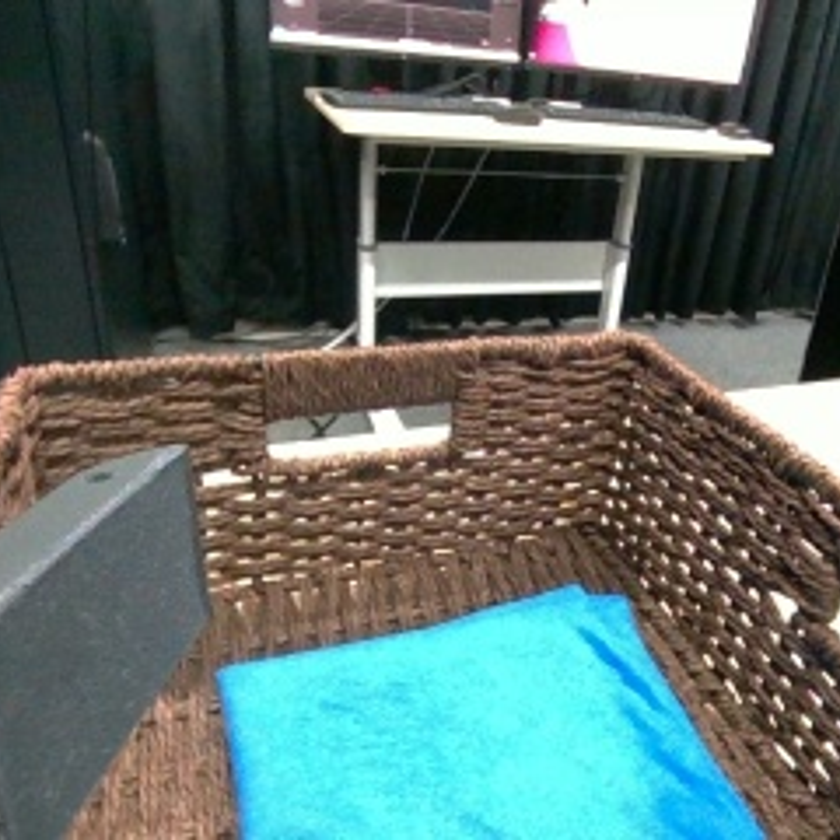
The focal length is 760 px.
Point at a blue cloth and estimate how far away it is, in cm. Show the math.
Location: (491, 726)
Endpoints: (225, 714), (684, 714)
Span in the image = 684 − 225 = 459 px
Physical span ≈ 16.4 cm
Depth = focal length × physical span ÷ span in the image = 760 × 16.4 ÷ 459 = 27.2 cm
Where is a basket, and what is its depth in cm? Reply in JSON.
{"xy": [603, 481], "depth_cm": 38.9}
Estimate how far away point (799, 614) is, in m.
0.27
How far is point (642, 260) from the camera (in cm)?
261.5
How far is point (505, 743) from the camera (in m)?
0.27
